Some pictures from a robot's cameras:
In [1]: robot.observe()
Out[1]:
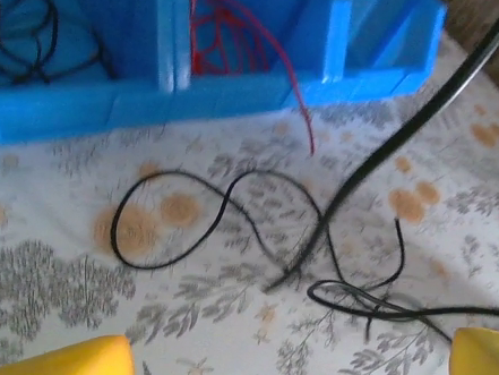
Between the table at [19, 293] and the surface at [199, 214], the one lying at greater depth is the surface at [199, 214].
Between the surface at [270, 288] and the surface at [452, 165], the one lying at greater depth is the surface at [452, 165].
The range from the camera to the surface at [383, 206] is 40.4 cm.
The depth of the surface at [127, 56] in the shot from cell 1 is 34.1 cm.
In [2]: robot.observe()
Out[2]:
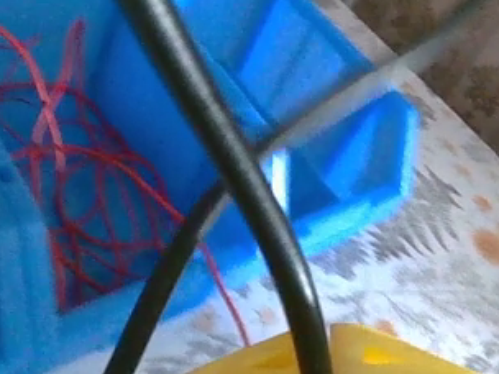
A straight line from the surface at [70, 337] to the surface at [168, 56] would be 30.0 cm long.
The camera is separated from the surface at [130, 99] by 48.4 cm.
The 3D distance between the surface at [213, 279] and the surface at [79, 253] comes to 9.6 cm.
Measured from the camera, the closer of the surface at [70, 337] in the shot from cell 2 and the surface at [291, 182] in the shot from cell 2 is the surface at [70, 337] in the shot from cell 2.
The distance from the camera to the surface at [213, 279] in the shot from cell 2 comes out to 38.5 cm.
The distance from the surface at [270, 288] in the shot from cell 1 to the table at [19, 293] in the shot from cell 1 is 15.6 cm.
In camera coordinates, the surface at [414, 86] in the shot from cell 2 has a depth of 73.1 cm.
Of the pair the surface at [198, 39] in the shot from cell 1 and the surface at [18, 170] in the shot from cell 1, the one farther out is the surface at [198, 39] in the shot from cell 1.
